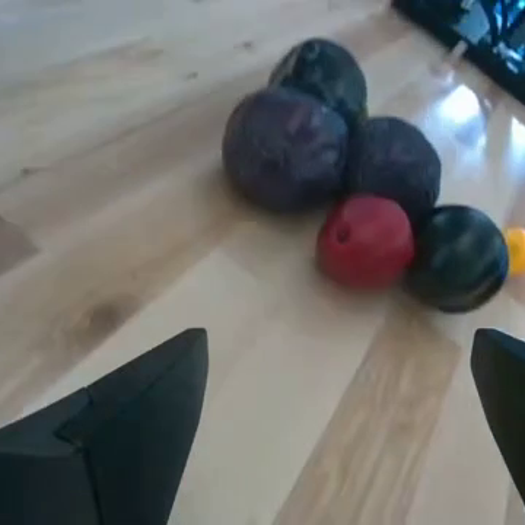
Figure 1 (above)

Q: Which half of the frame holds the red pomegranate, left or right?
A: right
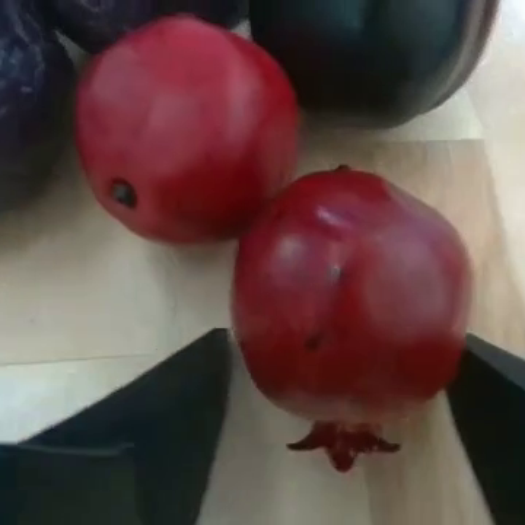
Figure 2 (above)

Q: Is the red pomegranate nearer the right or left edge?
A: right
